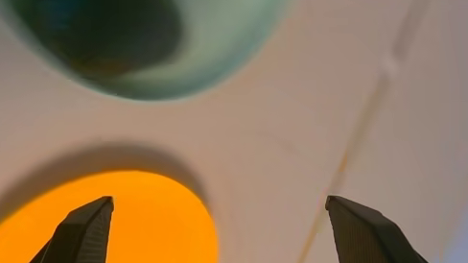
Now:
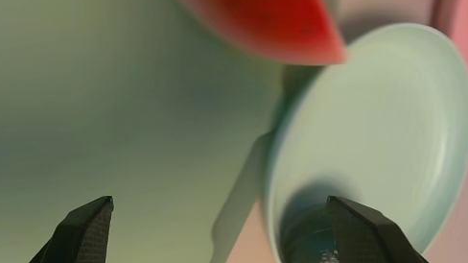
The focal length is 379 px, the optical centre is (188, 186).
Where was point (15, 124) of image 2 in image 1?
out of view
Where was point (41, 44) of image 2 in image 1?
out of view
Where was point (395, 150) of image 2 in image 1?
out of view
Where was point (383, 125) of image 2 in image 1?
out of view
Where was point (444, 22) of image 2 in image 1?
out of view
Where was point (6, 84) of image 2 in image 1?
out of view
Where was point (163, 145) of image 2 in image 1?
out of view
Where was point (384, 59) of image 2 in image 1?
out of view
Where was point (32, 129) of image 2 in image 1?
out of view
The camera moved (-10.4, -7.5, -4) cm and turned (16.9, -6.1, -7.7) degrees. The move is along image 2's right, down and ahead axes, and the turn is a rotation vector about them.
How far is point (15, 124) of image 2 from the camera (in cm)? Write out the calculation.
Match in image 1: out of view, so can't triangulate
Estimated depth ≈ 15.9 cm
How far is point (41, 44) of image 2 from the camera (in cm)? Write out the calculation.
Match in image 1: out of view, so can't triangulate
Estimated depth ≈ 15.6 cm
